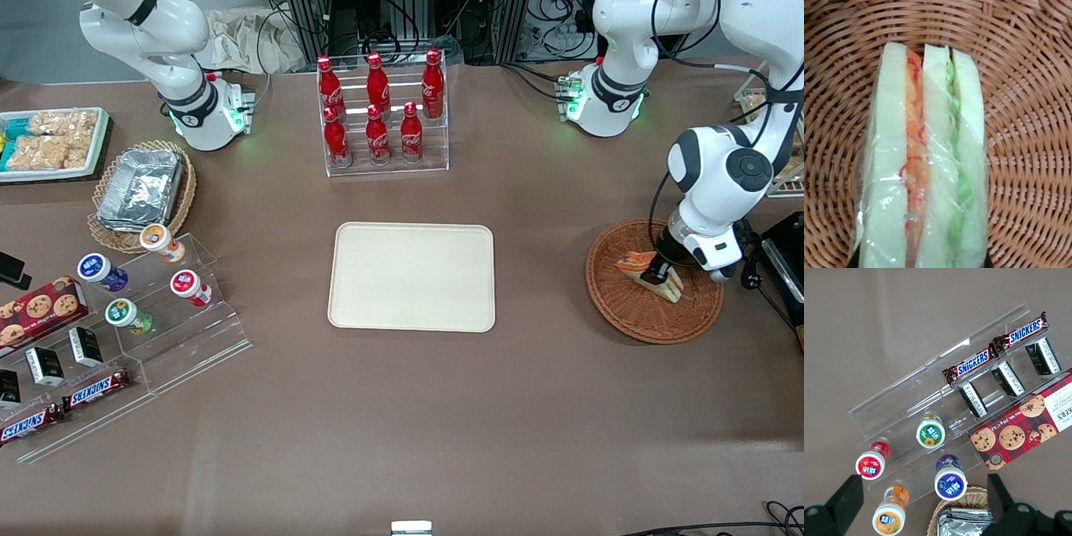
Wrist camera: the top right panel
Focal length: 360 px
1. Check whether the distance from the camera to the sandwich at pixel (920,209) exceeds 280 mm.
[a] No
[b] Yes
[a]
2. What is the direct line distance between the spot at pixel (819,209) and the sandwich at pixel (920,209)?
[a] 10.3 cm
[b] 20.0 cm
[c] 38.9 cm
[a]
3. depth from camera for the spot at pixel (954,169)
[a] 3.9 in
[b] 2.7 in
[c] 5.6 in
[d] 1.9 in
[c]
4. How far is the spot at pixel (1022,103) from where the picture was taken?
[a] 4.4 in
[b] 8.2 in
[b]
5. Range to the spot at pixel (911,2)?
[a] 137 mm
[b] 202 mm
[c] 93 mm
[b]
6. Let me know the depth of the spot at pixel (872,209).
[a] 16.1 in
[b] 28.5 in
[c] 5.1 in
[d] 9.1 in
[c]
